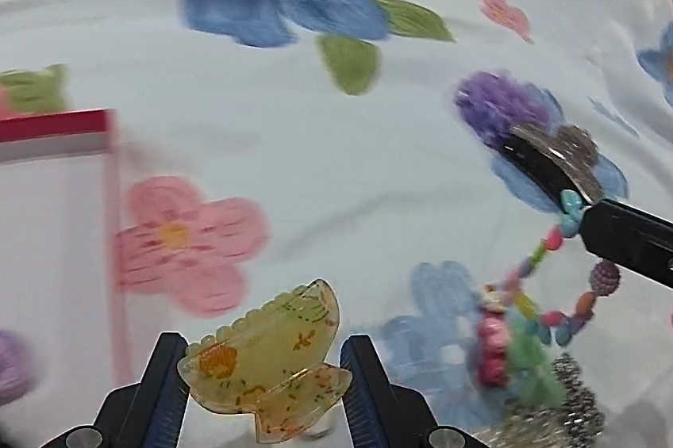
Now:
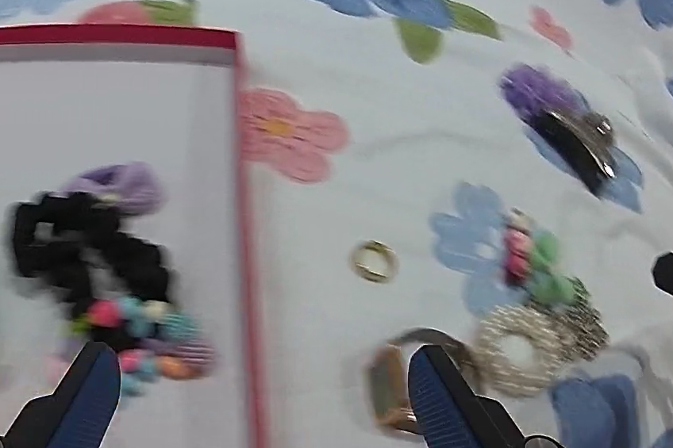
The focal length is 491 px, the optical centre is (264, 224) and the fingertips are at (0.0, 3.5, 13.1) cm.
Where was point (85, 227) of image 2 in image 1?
out of view
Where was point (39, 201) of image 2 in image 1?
out of view
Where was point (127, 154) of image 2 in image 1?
out of view
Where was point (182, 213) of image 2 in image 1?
[61, 389]
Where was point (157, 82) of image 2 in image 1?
[21, 192]
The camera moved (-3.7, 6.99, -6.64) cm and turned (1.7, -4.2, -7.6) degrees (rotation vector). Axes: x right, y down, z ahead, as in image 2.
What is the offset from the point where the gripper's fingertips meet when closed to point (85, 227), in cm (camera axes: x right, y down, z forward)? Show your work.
Same point in image 1: out of view, so can't triangulate
Depth ~ 21.9 cm
Right of the camera ~ -8.4 cm
Down from the camera ~ 0.1 cm
From the fingertips = (right, down, depth) - fingertips = (-8.4, 0.1, 21.9) - (0.0, 3.5, 13.1) = (-8.4, -3.4, 8.8) cm
Between the fingers? no
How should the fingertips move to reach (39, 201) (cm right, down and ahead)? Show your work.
Same point in image 1: out of view, so can't triangulate
Depth ~ 21.6 cm
Right of the camera ~ -10.7 cm
Down from the camera ~ -1.1 cm
From the fingertips = (right, down, depth) - fingertips = (-10.7, -1.1, 21.6) - (0.0, 3.5, 13.1) = (-10.7, -4.6, 8.5) cm
Between the fingers? no
